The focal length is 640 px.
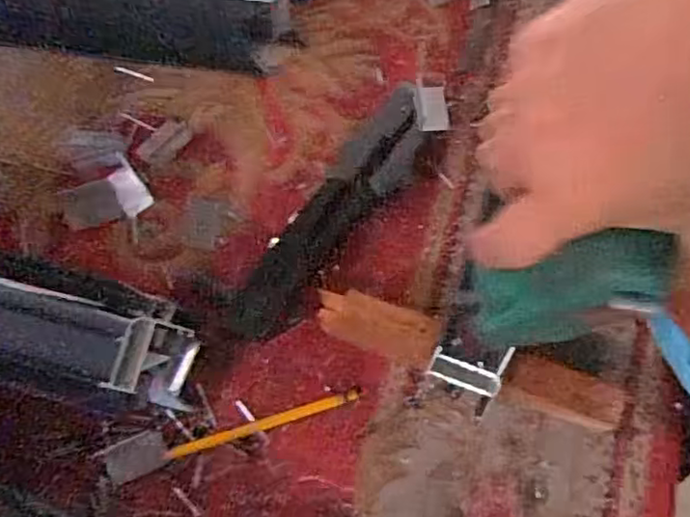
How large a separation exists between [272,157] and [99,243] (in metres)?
0.156

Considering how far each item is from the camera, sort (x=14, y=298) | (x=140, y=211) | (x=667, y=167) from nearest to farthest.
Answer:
(x=667, y=167) < (x=14, y=298) < (x=140, y=211)

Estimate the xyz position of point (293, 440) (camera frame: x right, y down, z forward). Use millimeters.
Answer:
(-38, 134, 470)

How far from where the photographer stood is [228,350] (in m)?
0.484

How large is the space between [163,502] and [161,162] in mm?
268

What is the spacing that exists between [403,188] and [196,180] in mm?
173

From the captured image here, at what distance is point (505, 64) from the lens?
0.566m

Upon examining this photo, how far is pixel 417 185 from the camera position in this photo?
1.730 ft

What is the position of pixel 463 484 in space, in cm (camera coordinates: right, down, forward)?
(8.7, 16.6, 46.5)

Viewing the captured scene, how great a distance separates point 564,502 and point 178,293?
0.326m

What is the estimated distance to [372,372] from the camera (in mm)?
484

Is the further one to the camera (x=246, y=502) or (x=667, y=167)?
(x=246, y=502)

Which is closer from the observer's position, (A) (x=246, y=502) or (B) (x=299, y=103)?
(A) (x=246, y=502)

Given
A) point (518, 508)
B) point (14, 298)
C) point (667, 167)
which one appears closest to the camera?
point (667, 167)

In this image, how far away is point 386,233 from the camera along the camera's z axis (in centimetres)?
51.3

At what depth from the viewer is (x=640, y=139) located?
210 millimetres

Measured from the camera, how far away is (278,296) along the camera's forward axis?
0.489m

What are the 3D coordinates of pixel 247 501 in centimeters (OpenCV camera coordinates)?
(-7.0, 17.4, 45.7)

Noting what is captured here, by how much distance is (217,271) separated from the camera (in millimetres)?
506

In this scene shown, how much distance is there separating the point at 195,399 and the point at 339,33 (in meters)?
0.343

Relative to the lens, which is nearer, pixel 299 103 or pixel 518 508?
pixel 518 508

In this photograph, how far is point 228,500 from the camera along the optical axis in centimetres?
45.6
